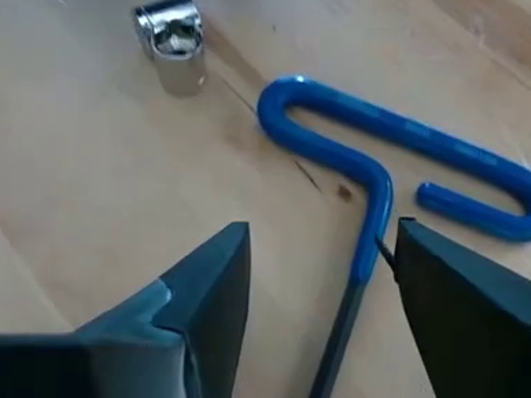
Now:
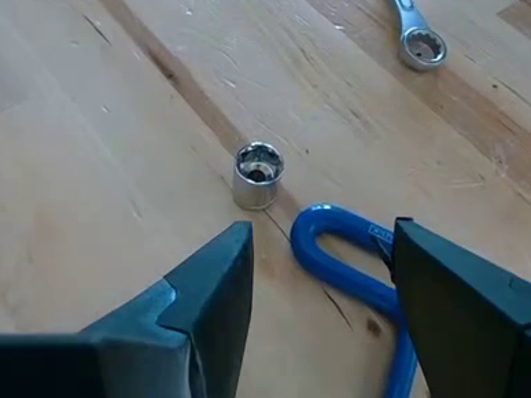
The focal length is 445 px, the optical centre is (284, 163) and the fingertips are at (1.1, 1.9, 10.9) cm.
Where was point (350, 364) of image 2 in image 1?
[320, 225]
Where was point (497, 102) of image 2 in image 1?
out of view
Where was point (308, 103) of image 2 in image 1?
out of view
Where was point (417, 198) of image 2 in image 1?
[389, 69]
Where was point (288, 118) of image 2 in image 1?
out of view
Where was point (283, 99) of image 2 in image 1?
out of view
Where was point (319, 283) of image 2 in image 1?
[287, 152]
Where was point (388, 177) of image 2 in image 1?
[359, 50]
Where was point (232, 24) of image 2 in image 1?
out of view
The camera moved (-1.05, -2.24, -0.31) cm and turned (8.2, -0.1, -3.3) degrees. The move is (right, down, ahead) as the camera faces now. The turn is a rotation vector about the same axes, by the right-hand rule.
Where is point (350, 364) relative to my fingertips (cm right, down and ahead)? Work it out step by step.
In image 1: (320, 225)
Lens distortion: small
With the camera's turn undone = (320, 225) rotated by (-8.2, 0.1, 3.3) degrees = (316, 294)
Parallax in y = 294 − 364 = -70 px
Pixels from centre = 294 − 163 = 131 px
Depth = (focal length × move down − pixels from centre × move ahead) / parallax = (445 × (-2.24) − 131 × (-0.31)) / (-70) = (-996.8 − (-40.61)) / (-70) = -956.19 / (-70) = 13.7 cm
Right of the camera = (x − centre x) × depth / focal length = (350 − 284) × 13.7 / 445 = 2.0 cm
Down from the camera = (y − centre y) × depth / focal length = (364 − 163) × 13.7 / 445 = 6.2 cm
Offset = (right, down, depth) − fingertips = (2.0, 6.2, 13.7) − (1.1, 1.9, 10.9) = (0.9, 4.3, 2.8) cm
Is that point where the fingertips would close? no
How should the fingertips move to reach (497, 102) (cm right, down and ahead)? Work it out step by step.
In image 1: out of view, so can't triangulate
Estimated depth ≈ 20.9 cm
Right of the camera = (x − centre x) × depth / focal length = (497 − 284) × 20.9 / 445 = 10.0 cm
Down from the camera = (y − centre y) × depth / focal length = (102 − 163) × 20.9 / 445 = -2.9 cm
Offset = (right, down, depth) − fingertips = (10.0, -2.9, 20.9) − (1.1, 1.9, 10.9) = (8.9, -4.8, 10.0) cm
Is that point where the fingertips would close? no
